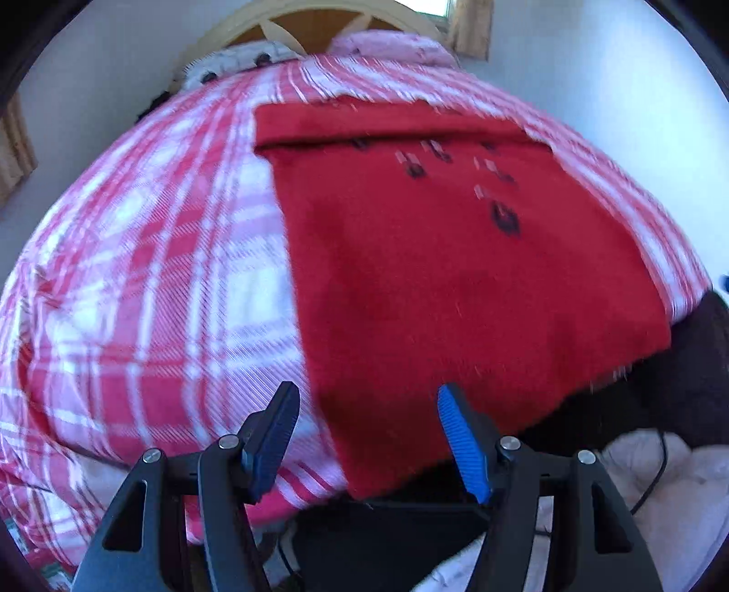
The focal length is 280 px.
(1) How far apart are the bed @ (151,283) and the red garment @ (447,283) in real space, point to point?
Options: 20.3 cm | 38.2 cm
Solution: 20.3 cm
(2) checking depth order, the spot at (466,465) or the red garment @ (447,283) nearer the camera?
Options: the spot at (466,465) | the red garment @ (447,283)
Solution: the spot at (466,465)
(3) Is the distance from the camera to the spot at (192,379) greater than the distance to the bed @ (151,283)?
Options: Yes | No
Solution: No
